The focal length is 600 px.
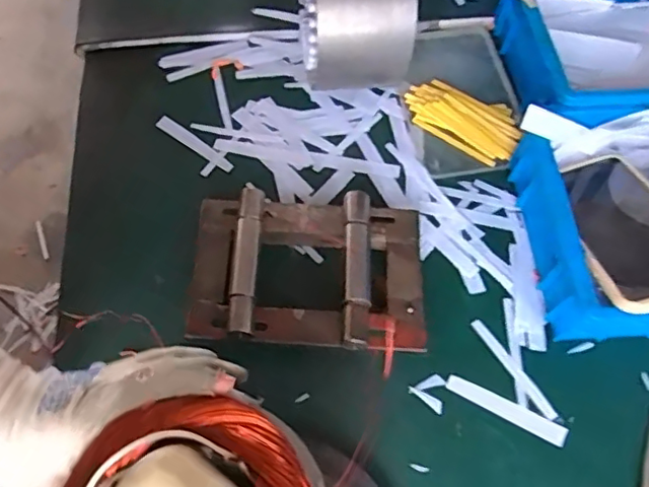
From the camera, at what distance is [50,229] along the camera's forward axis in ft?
4.70

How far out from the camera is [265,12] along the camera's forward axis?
673 mm

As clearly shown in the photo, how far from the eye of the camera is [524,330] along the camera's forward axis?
541mm

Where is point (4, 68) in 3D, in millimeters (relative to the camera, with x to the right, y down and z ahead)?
(-947, -518, 1718)

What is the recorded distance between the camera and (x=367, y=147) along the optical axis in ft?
2.06

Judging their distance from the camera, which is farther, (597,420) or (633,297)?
(597,420)

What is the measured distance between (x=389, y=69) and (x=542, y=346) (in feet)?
0.96

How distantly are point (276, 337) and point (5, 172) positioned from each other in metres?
1.32

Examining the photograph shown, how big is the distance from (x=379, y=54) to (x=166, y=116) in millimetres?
228

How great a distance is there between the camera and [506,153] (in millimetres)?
628

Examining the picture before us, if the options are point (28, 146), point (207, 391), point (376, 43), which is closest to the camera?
point (207, 391)

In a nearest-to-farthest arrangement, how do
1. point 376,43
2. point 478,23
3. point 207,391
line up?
1. point 207,391
2. point 376,43
3. point 478,23

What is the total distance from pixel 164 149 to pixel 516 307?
37.5cm

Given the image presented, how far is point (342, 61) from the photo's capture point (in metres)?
0.58

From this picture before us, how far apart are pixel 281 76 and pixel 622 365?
434 millimetres

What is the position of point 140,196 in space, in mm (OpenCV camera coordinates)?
(-181, -46, 579)

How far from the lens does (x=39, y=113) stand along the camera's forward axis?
162.7cm

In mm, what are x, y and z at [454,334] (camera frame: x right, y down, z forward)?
(114, 80, 539)

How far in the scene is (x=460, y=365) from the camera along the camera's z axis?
0.52 m

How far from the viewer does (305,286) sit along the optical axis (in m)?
0.56

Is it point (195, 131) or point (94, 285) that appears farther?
point (195, 131)

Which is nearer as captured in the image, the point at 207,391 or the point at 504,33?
the point at 207,391

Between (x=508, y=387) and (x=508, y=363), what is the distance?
0.02m
